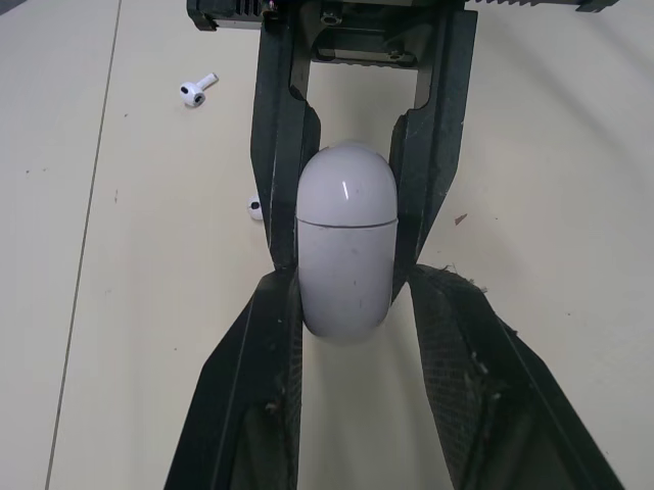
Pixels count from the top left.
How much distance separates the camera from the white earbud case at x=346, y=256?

0.08 m

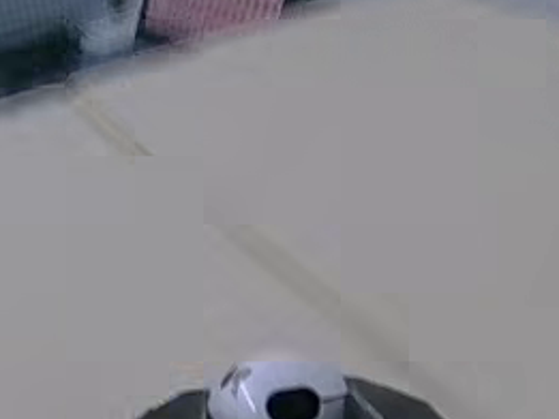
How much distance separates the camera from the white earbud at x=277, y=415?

0.09 m

